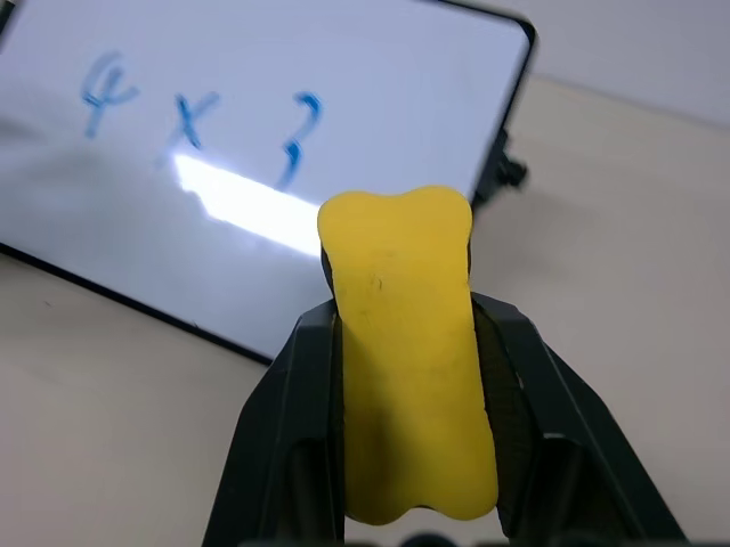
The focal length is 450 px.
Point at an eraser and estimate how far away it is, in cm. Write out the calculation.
Position in the image: (405, 353)
Edge pixels: (392, 195), (423, 505)
Size in pixels = √((423 - 392)² + (505 - 195)²) = 312 px
Real size ≈ 6.1 cm
Distance = focal length · real size / size in pixels = 450 · 6.1 / 312 = 8.8 cm
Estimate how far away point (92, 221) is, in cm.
22.3
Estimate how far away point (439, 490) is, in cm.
7.6
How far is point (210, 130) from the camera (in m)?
0.225
